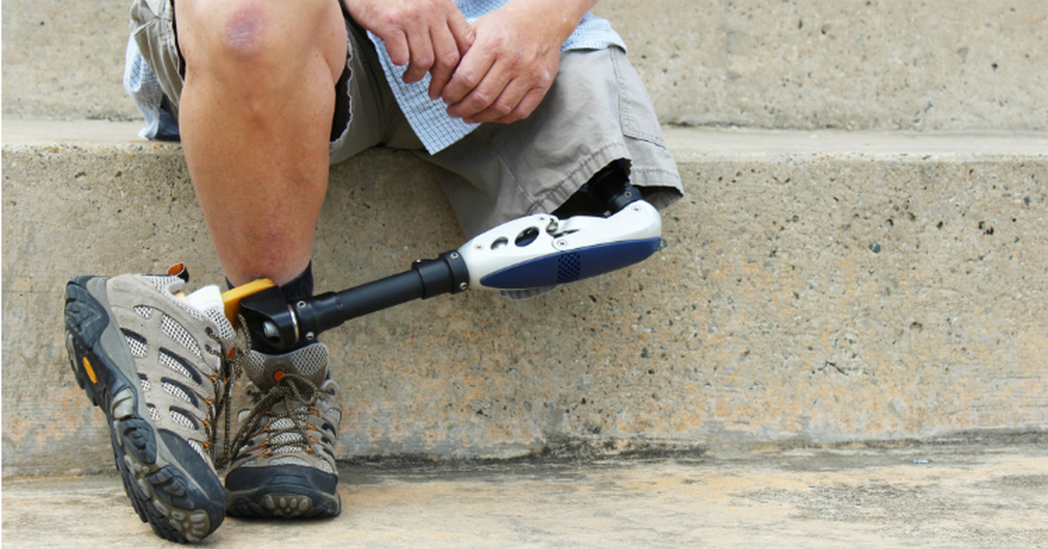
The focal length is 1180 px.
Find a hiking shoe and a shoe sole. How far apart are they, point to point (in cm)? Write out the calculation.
Hiking shoe: pixel (157, 391), depth ~ 111.0 cm
Shoe sole: pixel (130, 425), depth ~ 106.3 cm
Offset across the image ~ 2.8 cm
Depth offset = 111.0 - 106.3 = 4.7 cm
Distance = sqrt(offset across the image**2 + depth offset**2) = sqrt(2.8**2 + 4.7**2) = 5.5 cm
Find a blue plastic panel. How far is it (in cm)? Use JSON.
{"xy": [572, 265], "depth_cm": 129.2}
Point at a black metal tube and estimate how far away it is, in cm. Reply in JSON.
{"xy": [381, 294], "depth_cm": 126.6}
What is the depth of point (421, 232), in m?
1.485
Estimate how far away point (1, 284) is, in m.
1.397
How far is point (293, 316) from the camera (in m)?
1.218
